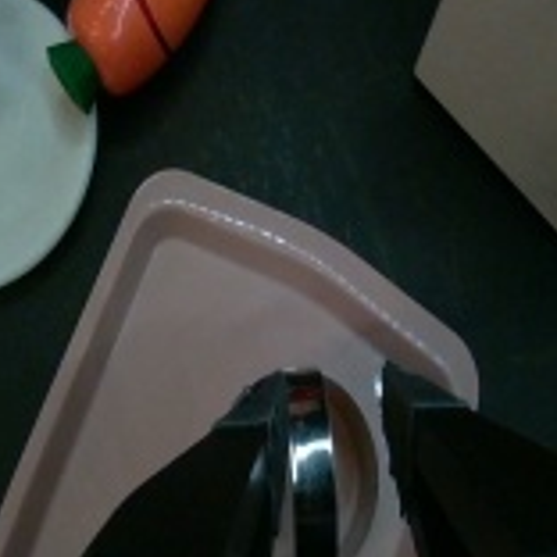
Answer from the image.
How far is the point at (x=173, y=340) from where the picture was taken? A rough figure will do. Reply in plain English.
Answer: Estimated at 0.23 m.
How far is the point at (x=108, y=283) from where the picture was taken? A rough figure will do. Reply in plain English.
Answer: It's 0.22 m away.
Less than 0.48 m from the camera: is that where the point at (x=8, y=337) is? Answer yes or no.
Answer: Yes.
